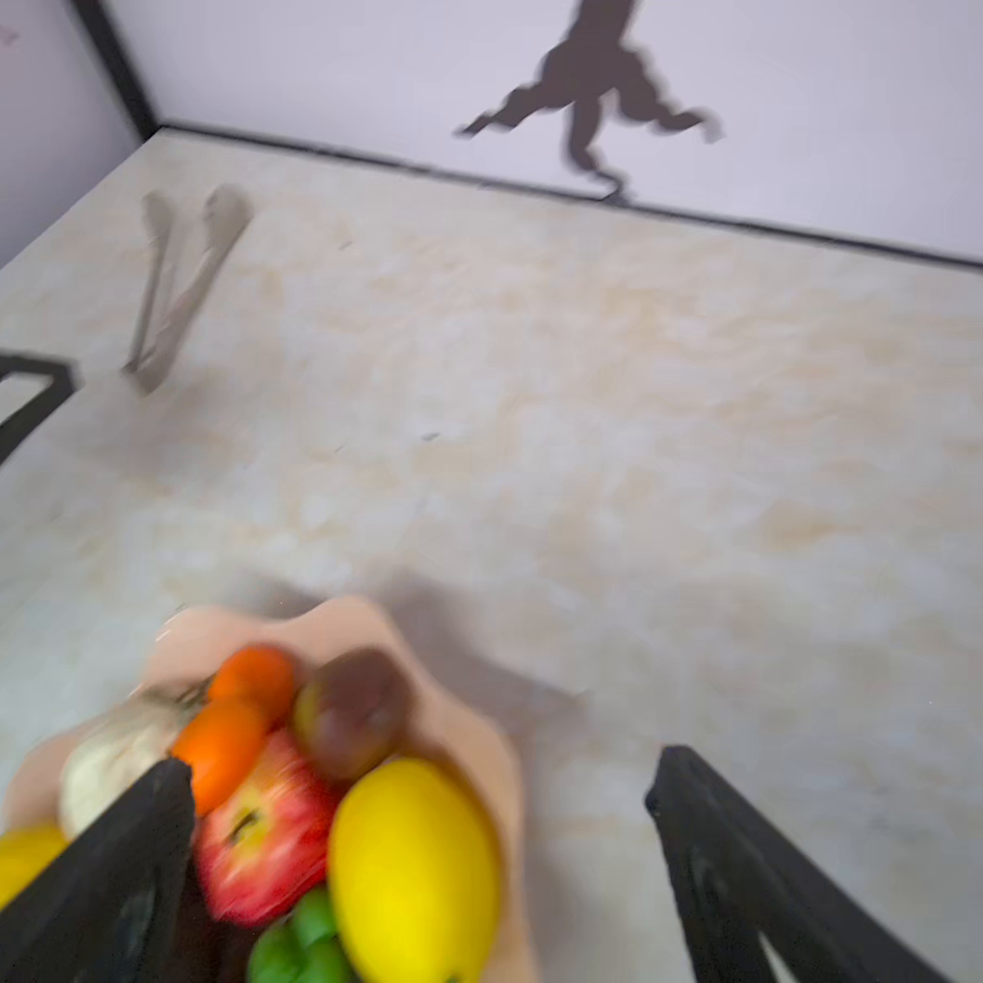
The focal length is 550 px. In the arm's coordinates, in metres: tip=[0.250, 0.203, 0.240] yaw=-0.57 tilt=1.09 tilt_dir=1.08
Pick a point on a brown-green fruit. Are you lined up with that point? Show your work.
Brown-green fruit: pixel (354, 701)
Spot straight below the gripper: (471, 836)
Offset right in the image ≈ -0.051 m
Offset up in the image ≈ 0.050 m
Image right, in the arm's axes = (cos(yaw), sin(yaw)) = (cos(-0.57), sin(-0.57)) = (0.842, -0.540)
Image up, in the arm's axes = (-sin(yaw), cos(yaw)) = (0.540, 0.842)
Move = offset right * image right + offset up * image up = -0.051 * (0.842, -0.540) + 0.050 * (0.540, 0.842) = (-0.016, 0.070) m
Goal = tip + move = (0.250, 0.203) + (-0.016, 0.070) = (0.234, 0.273) m
Length of the move = sqrt((-0.016)^2 + 0.070^2) = 0.072 m
Lined up (within 0.02 m)? 0.072 >= 0.02, so no
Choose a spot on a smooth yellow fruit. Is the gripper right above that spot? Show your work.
Smooth yellow fruit: pixel (414, 848)
Spot straight below the gripper: (471, 836)
Offset right in the image ≈ -0.020 m
Offset up in the image ≈ -0.004 m
Image right, in the arm's axes = (cos(yaw), sin(yaw)) = (cos(-0.57), sin(-0.57)) = (0.842, -0.540)
Image up, in the arm's axes = (-sin(yaw), cos(yaw)) = (0.540, 0.842)
Move = offset right * image right + offset up * image up = -0.020 * (0.842, -0.540) + (-0.004) * (0.540, 0.842) = (-0.019, 0.007) m
Goal = tip + move = (0.250, 0.203) + (-0.019, 0.007) = (0.231, 0.210) m
Length of the move = sqrt((-0.019)^2 + 0.007^2) = 0.02025 m
Lined up (within 0.02 m)? 0.02025 >= 0.02, so no
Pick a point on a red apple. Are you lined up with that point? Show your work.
Red apple: pixel (260, 851)
Spot straight below the gripper: (471, 836)
Offset right in the image ≈ -0.089 m
Offset up in the image ≈ -0.004 m
Image right, in the arm's axes = (cos(yaw), sin(yaw)) = (cos(-0.57), sin(-0.57)) = (0.842, -0.540)
Image up, in the arm's axes = (-sin(yaw), cos(yaw)) = (0.540, 0.842)
Move = offset right * image right + offset up * image up = -0.089 * (0.842, -0.540) + (-0.004) * (0.540, 0.842) = (-0.077, 0.045) m
Goal = tip + move = (0.250, 0.203) + (-0.077, 0.045) = (0.173, 0.248) m
Length of the move = sqrt((-0.077)^2 + 0.045^2) = 0.089 m
Lined up (within 0.02 m)? 0.089 >= 0.02, so no
